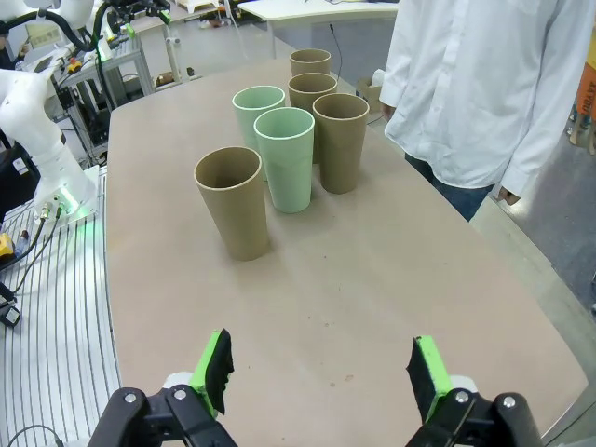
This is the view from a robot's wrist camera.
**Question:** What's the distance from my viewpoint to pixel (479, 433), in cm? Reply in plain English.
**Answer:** Pixel (479, 433) is at a depth of 7.8cm.

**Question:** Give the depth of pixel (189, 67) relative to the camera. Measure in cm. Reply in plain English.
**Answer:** The camera sees pixel (189, 67) at a depth of 346.1cm.

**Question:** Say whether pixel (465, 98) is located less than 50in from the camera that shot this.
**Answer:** yes

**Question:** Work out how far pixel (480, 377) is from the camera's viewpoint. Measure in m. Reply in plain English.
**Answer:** The distance from the camera to pixel (480, 377) is 0.363m.

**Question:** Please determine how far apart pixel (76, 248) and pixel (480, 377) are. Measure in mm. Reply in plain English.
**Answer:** Pixel (76, 248) and pixel (480, 377) sit about 903mm from each other.

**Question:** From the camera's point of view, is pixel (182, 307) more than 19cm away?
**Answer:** yes

